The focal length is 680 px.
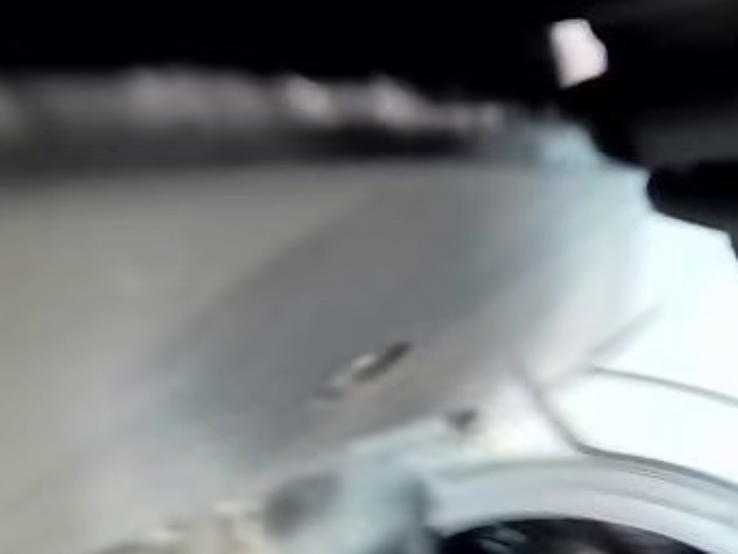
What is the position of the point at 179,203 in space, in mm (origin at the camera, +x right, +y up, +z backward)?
(-25, 10, -86)

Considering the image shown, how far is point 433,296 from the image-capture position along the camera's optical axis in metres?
0.124

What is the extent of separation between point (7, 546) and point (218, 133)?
8.4cm

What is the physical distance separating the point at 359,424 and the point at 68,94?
103mm

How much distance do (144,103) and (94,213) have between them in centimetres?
1.5

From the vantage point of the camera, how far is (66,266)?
107 mm

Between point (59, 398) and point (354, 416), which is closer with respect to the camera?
point (59, 398)

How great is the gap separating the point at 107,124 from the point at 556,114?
0.204 ft

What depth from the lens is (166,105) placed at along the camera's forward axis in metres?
0.082

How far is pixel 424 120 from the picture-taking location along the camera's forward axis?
98 mm

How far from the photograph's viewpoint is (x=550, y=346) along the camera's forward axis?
6.34 inches

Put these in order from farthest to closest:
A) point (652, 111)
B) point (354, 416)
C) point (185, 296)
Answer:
point (354, 416) > point (185, 296) > point (652, 111)

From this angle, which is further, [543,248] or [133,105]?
[543,248]

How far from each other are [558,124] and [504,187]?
1.4cm

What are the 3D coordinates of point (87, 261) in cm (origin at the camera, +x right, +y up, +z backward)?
(-4.6, 0.2, -10.8)

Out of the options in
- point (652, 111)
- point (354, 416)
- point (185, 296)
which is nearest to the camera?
point (652, 111)

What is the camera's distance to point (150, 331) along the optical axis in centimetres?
11.5

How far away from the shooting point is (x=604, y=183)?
0.131 meters

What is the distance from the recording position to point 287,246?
0.341 ft

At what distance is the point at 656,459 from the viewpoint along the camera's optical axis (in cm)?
38.4

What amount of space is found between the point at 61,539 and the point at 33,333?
0.155ft

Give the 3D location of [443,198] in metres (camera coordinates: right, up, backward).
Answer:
(0.012, 0.013, -0.109)

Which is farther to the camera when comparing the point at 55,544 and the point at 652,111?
the point at 55,544
